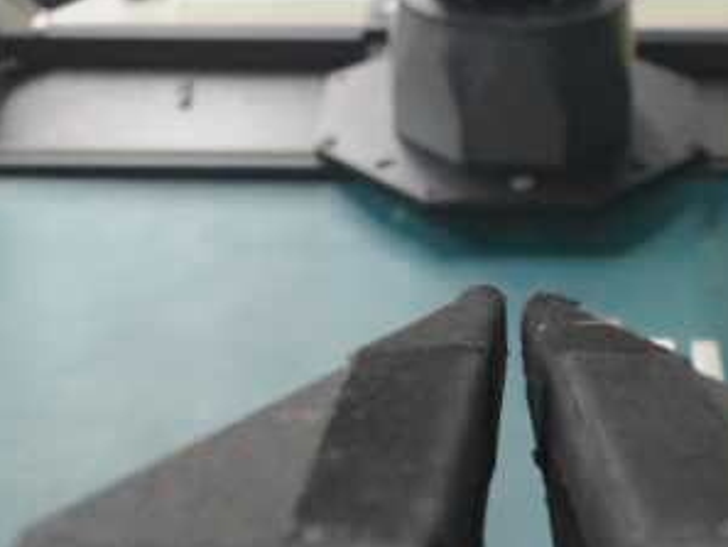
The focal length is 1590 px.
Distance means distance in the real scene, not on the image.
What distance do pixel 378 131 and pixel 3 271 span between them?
0.204m

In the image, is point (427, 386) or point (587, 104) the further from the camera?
point (587, 104)

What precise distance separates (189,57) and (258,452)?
85.9 cm

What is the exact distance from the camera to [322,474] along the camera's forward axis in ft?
0.338

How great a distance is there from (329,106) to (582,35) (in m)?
0.174

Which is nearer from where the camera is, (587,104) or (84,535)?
(84,535)

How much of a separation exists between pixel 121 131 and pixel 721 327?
359 mm

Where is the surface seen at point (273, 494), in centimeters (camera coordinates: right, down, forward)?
(-0.6, 1.4, 10.0)

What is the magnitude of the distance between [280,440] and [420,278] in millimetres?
632

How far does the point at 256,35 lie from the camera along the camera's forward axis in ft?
3.114

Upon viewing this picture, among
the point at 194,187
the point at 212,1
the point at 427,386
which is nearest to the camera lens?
the point at 427,386

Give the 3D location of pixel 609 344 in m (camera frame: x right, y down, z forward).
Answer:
(0.020, 0.006, 0.132)

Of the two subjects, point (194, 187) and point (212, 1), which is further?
point (212, 1)

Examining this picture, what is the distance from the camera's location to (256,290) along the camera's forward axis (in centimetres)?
73.8

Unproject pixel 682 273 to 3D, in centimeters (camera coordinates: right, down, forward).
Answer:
(14.9, 0.0, 73.9)

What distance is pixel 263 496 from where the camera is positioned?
100 millimetres

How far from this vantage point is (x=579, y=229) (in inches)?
30.68

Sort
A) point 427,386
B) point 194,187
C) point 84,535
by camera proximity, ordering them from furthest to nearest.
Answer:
point 194,187 > point 427,386 > point 84,535

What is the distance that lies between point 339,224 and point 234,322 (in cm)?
9.8

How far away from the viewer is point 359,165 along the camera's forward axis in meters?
0.807

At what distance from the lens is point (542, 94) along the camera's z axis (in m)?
0.759

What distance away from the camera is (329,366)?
2.233 feet

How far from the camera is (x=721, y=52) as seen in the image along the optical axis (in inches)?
36.32
